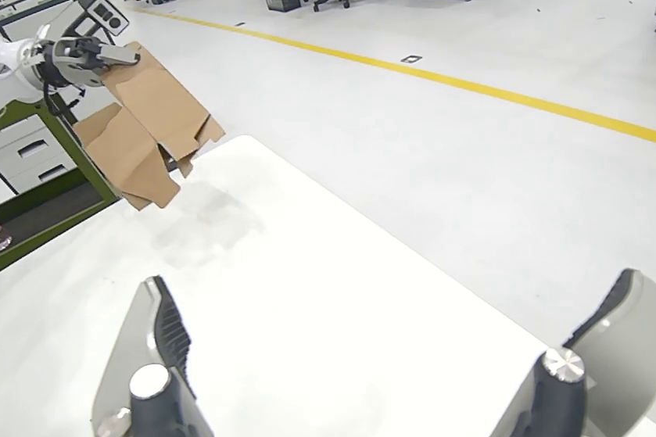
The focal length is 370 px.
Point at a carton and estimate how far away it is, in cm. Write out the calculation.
Pixel: (153, 112)
Endpoints: (102, 170), (184, 87)
Apparent span = sqrt((184 - 102)^2 + (170 - 87)^2) = 117 px
True span ≈ 16.1 cm
Distance from the camera = focal length * true span / apparent span = 370 * 16.1 / 117 = 50.9 cm
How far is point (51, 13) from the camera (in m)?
1.25
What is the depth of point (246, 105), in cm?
215.3
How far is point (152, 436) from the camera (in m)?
0.07
